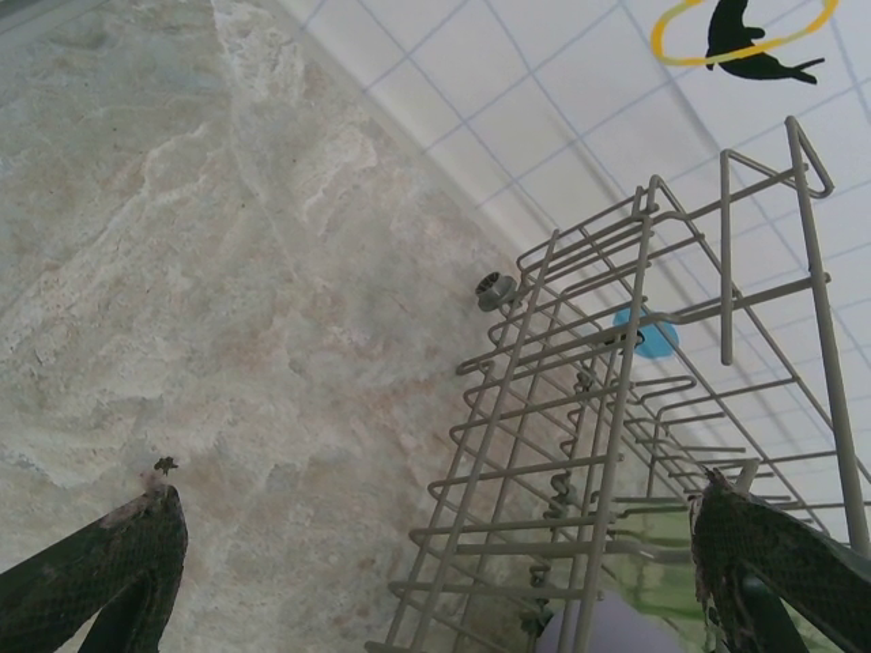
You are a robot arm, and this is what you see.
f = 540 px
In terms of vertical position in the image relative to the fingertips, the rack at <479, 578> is further down.
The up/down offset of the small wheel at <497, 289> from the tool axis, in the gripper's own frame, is 9.3 centimetres down.
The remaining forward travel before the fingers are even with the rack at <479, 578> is 15.2 centimetres.
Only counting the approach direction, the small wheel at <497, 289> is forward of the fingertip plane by 31.9 centimetres.
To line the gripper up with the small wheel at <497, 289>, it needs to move 4.7 centimetres to the right.
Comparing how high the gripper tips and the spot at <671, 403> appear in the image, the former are lower.
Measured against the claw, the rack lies right.
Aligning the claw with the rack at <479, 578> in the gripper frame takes 2.6 centimetres to the right and 21.6 centimetres down.
